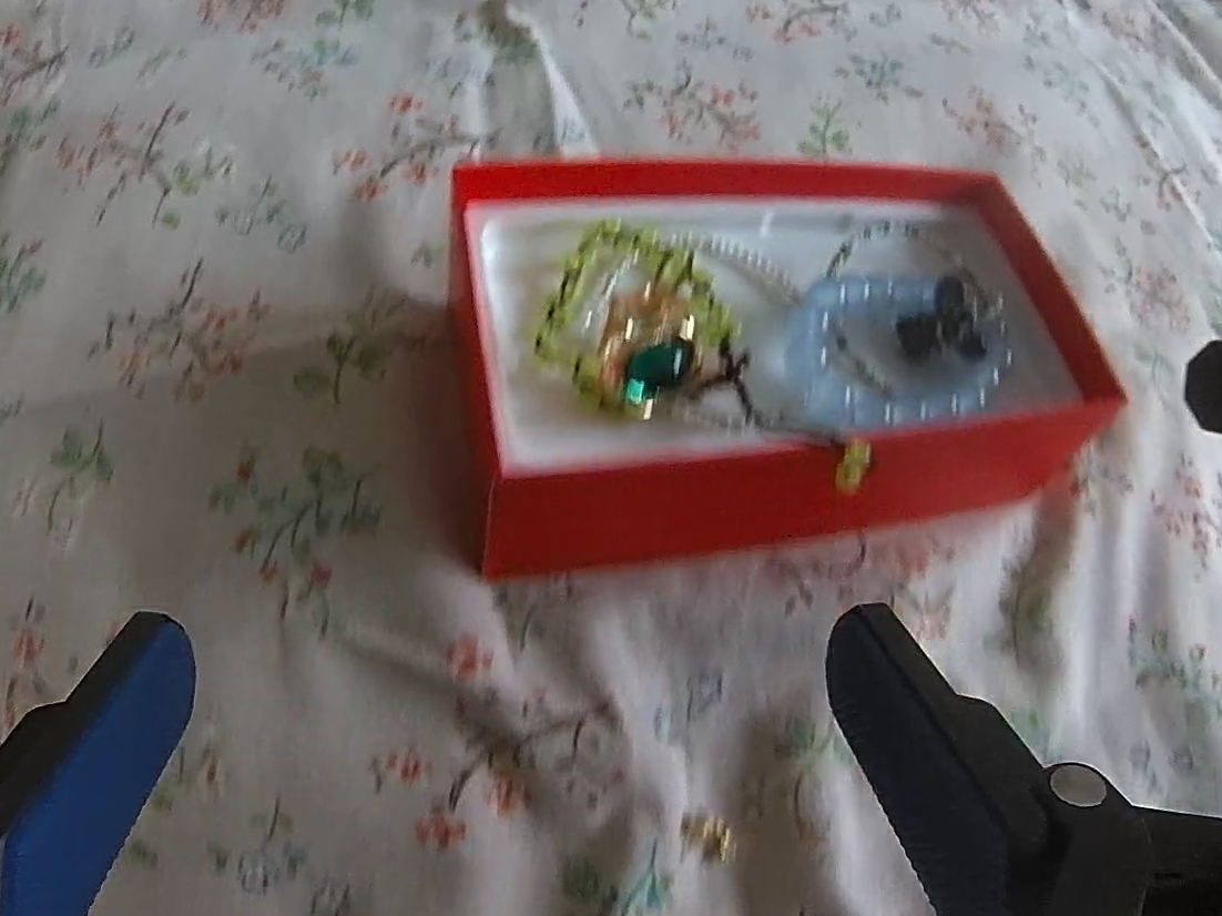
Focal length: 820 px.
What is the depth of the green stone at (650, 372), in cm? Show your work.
Physical size ≈ 1.7 cm
Edges: (624, 385), (692, 353)
Apparent size = sqrt((692 - 624)^2 + (385 - 353)^2) = 75 px
Depth = focal length * physical size / apparent size = 820 * 1.7 / 75 = 18.6 cm
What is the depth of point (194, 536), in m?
0.20
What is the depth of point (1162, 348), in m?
0.26
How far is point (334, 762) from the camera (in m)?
0.17
